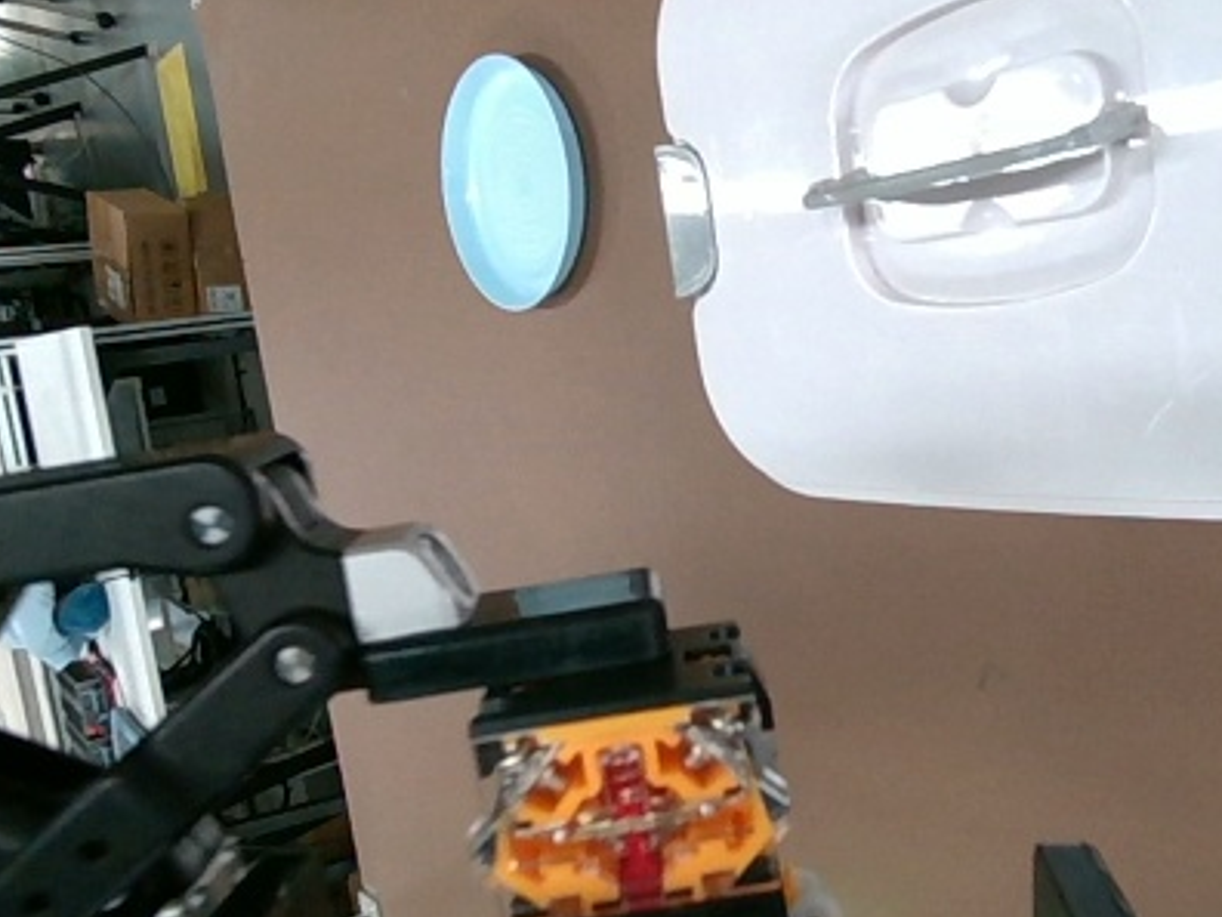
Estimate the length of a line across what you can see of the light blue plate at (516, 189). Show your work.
True span ≈ 18.4 cm
Opposite edges: (513, 60), (513, 310)
Span in the image = 310 - 60 = 250 px
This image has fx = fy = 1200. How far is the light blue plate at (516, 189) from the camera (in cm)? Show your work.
Distance = focal length × true span / span in the image = 1200 × 18.4 / 250 = 88.3 cm
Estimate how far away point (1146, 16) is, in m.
0.34
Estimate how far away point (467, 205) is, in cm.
93.5
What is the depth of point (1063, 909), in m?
0.13
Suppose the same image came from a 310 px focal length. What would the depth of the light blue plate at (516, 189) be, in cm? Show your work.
Distance = focal length × true span / span in the image = 310 × 18.4 / 250 = 22.8 cm
